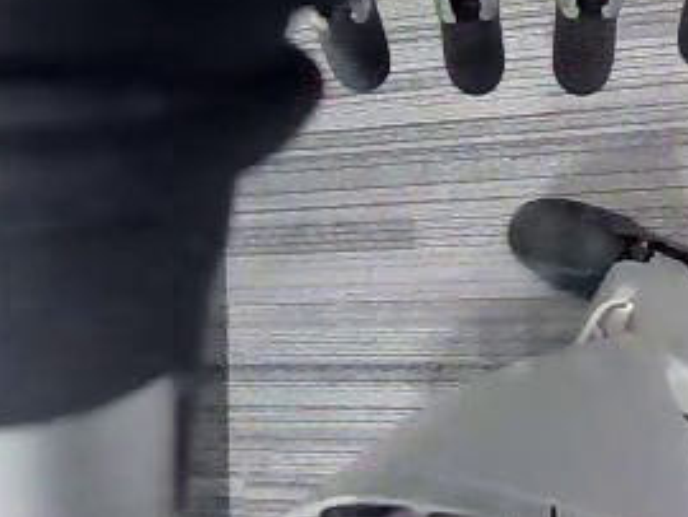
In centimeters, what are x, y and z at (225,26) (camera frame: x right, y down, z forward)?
(-0.9, -1.7, 6.2)

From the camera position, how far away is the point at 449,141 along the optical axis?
0.65m

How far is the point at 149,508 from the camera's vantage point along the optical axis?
3.11 inches

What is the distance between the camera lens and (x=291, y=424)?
0.72m

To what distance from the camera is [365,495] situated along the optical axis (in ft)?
0.53

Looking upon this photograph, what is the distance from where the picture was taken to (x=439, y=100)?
0.65m

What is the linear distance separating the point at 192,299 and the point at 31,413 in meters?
0.01

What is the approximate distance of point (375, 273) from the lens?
68.0 cm

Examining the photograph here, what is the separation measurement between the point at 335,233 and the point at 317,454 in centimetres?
19.1

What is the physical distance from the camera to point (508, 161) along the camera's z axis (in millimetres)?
626

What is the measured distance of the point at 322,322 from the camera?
0.70m

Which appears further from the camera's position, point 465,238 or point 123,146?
point 465,238

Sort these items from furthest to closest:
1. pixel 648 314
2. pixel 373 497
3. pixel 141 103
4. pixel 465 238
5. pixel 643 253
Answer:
pixel 465 238 → pixel 643 253 → pixel 648 314 → pixel 373 497 → pixel 141 103

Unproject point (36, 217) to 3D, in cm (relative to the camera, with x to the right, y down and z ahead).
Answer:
(-2.1, -0.3, 6.0)

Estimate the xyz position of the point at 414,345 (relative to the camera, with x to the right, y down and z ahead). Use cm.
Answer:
(5.8, 7.2, 66.8)

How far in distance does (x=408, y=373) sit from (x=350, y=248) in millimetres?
116

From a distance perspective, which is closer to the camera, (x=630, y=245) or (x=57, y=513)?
(x=57, y=513)

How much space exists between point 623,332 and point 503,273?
0.25 metres

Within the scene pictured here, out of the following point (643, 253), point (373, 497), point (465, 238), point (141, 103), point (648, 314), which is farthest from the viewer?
point (465, 238)

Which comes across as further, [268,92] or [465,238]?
[465,238]

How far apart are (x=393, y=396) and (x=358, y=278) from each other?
0.10m

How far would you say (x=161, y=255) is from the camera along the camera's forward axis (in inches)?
2.70

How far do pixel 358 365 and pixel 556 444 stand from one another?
1.632 ft
